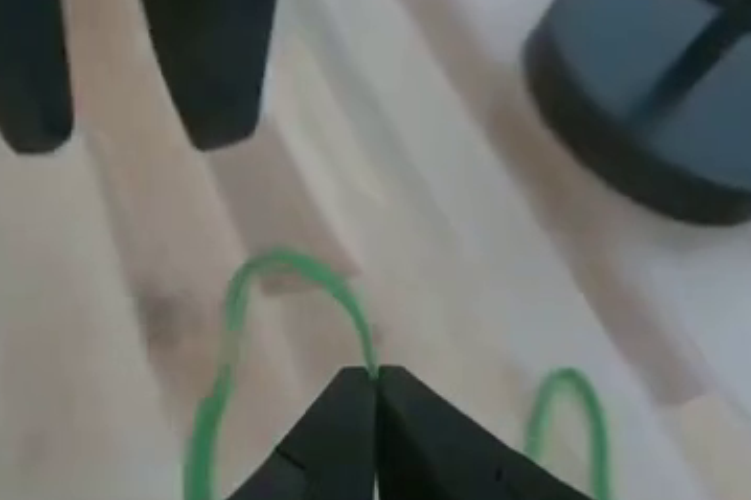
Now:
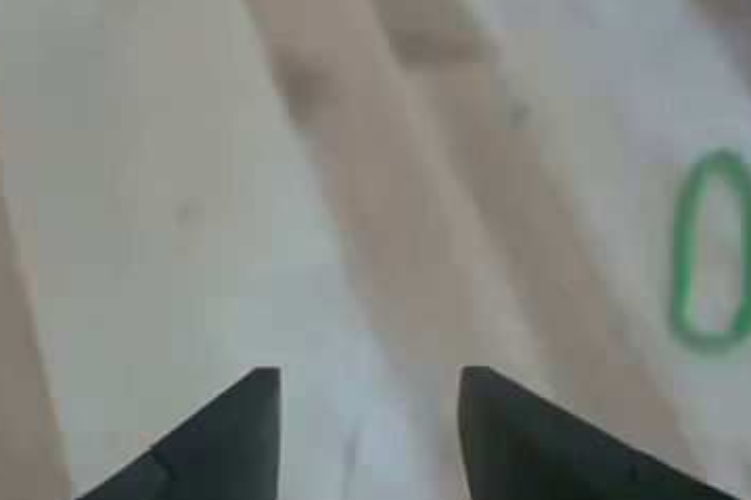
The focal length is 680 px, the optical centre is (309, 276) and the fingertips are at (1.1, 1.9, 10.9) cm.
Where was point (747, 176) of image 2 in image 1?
[591, 394]
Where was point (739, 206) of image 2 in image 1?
[585, 420]
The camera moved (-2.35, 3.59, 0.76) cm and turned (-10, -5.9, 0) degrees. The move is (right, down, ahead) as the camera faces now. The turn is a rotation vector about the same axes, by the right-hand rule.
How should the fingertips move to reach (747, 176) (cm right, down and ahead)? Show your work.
Match in image 1: (591, 394)
Lens distortion: small
With the camera's turn undone = (591, 394) rotated by (10, 5.9, 0) degrees = (672, 277)
Shift in y = 277 - 176 = 101 px
Pixels from centre = 277 - 276 = 1 px
Depth = (focal length * move down - pixels from centre * move ahead) / shift = (680 * 3.59 - 1 * 0.76) / 101 = (2441.2 - 0.76) / 101 = 2440.44 / 101 = 24.2 cm
Right of the camera ≈ 15.8 cm
Down from the camera ≈ -3.6 cm
Offset = (right, down, depth) - fingertips = (15.8, -3.6, 24.2) - (1.1, 1.9, 10.9) = (14.7, -5.5, 13.3) cm
Between the fingers? no
